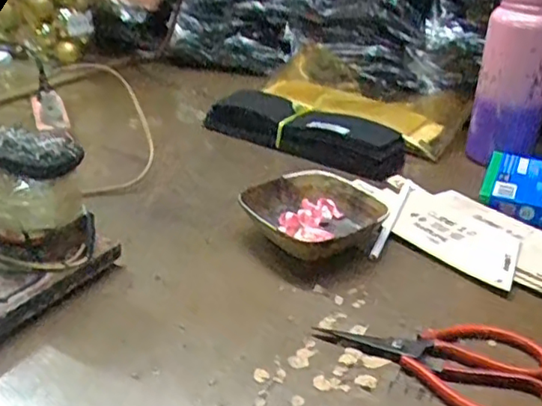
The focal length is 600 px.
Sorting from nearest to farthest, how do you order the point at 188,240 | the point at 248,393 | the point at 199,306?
1. the point at 248,393
2. the point at 199,306
3. the point at 188,240

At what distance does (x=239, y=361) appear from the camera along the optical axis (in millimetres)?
453

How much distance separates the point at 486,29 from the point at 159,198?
475 mm

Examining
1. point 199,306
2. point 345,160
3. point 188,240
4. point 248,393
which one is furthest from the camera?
point 345,160

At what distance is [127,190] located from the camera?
700 mm

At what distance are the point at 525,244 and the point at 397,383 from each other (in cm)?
24.1

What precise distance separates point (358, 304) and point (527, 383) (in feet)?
0.486

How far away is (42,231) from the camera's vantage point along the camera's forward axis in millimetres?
503

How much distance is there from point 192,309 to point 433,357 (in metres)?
0.200

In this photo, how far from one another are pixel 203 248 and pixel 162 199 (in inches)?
4.97

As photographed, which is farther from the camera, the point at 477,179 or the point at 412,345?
the point at 477,179

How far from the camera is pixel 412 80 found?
940mm

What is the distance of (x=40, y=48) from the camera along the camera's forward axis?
43.80 inches

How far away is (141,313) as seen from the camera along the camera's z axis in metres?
0.507

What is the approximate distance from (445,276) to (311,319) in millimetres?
156

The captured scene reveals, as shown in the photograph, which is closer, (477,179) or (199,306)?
(199,306)

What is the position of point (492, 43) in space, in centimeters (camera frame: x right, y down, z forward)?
(28.0, -20.2, 74.1)

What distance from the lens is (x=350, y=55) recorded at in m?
0.965

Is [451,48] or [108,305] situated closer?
[108,305]

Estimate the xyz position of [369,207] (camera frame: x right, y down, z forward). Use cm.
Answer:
(10.2, 0.5, 61.2)

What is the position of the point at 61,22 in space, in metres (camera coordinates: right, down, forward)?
(-0.368, -0.318, 1.068)

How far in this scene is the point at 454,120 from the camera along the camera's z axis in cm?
95.1

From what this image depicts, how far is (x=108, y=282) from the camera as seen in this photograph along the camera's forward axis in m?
0.541
